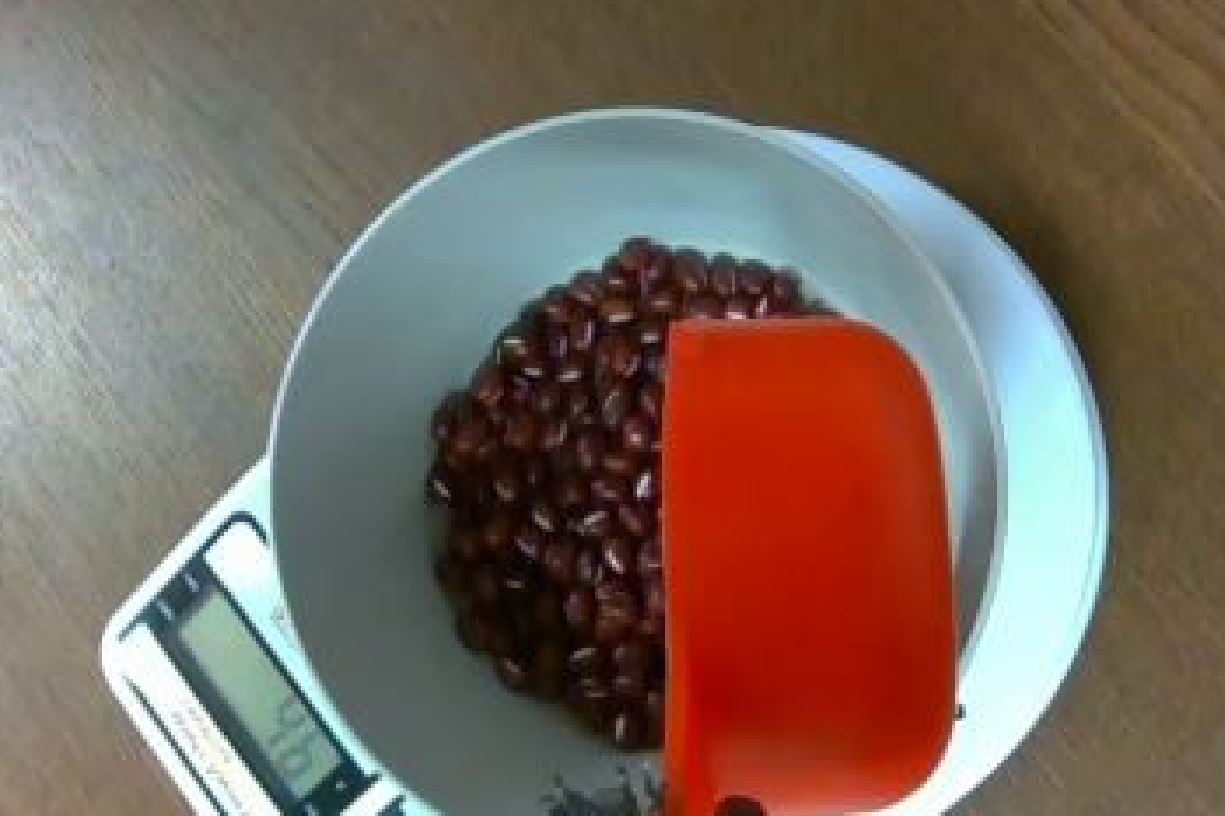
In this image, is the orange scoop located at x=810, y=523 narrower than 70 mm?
Yep
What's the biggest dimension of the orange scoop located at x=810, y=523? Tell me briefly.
About 50 mm.
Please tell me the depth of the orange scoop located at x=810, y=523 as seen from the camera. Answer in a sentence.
I'd say 108 mm.
